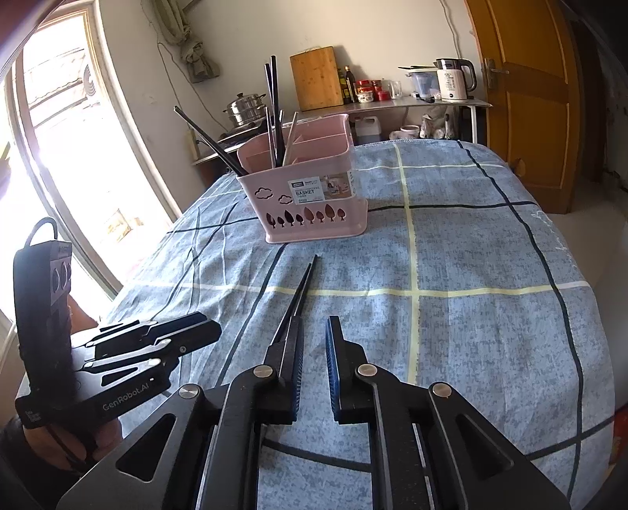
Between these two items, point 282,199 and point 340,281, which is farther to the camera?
point 282,199

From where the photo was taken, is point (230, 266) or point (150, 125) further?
point (150, 125)

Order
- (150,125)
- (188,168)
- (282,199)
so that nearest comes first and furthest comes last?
(282,199), (150,125), (188,168)

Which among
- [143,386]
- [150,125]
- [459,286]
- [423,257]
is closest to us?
[143,386]

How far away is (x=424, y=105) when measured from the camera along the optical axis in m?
0.891

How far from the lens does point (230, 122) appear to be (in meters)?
1.630

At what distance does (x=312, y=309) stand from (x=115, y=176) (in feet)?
10.652

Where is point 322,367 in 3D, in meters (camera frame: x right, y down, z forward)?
(0.008, 0.088, 0.191)

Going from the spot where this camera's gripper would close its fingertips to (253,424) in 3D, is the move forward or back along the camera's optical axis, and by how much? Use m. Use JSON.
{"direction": "back", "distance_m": 0.074}

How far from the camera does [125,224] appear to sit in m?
3.216

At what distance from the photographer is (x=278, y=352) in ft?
0.304

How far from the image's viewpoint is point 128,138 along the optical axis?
1007 millimetres

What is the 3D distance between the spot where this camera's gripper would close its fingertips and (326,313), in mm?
103

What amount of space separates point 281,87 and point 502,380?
6.155 ft

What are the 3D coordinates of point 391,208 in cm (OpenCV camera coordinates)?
(11.3, -7.9, 32.7)

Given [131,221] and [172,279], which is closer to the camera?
[172,279]

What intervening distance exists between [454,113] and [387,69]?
1.669 ft

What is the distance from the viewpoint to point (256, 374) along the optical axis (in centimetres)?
7.6

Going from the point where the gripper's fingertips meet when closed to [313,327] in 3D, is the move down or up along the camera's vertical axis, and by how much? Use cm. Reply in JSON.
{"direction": "down", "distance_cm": 2.4}

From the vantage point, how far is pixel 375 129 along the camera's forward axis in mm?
1331

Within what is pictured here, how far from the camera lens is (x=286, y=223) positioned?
0.327 metres

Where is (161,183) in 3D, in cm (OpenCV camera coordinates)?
(-96.3, -51.5, 126.7)

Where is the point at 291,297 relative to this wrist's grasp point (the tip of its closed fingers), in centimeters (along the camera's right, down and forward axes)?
(-2.4, 0.1, 13.2)

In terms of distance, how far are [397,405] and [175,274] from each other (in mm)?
401

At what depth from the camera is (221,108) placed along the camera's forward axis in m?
1.535

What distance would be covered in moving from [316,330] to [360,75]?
165.0cm

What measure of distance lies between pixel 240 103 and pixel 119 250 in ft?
9.945
